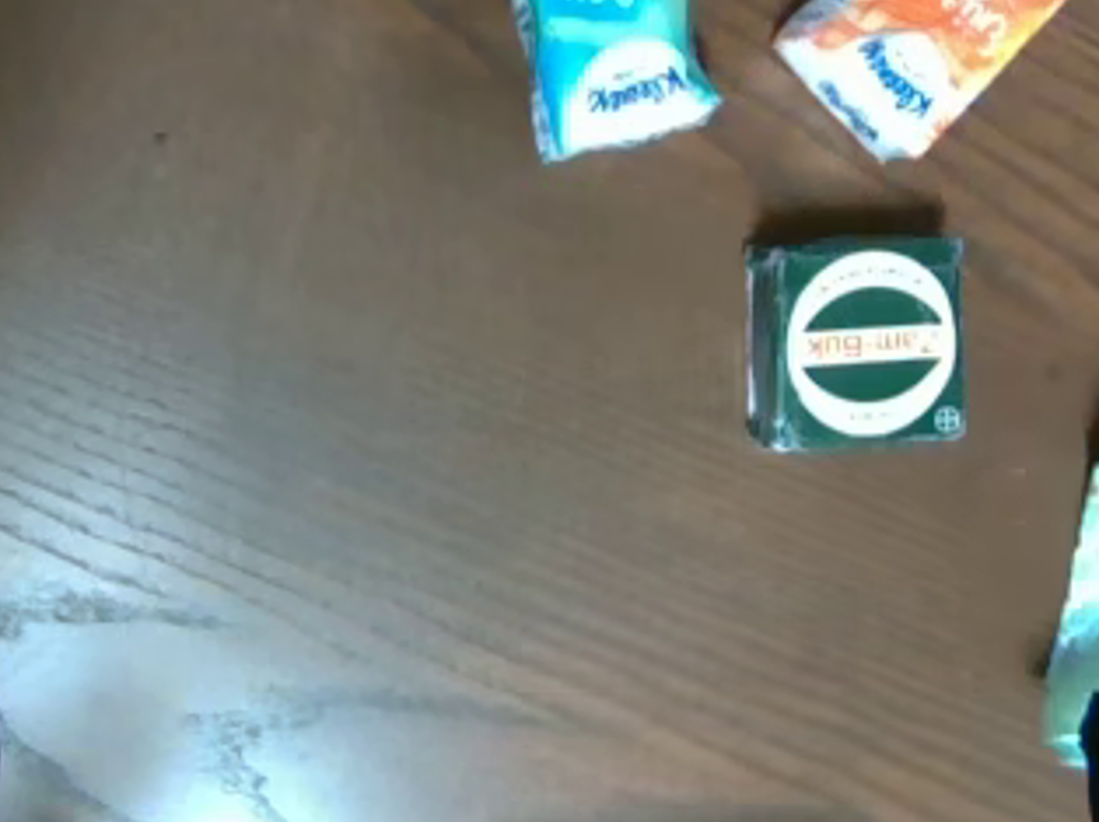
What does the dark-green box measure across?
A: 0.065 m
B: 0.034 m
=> A
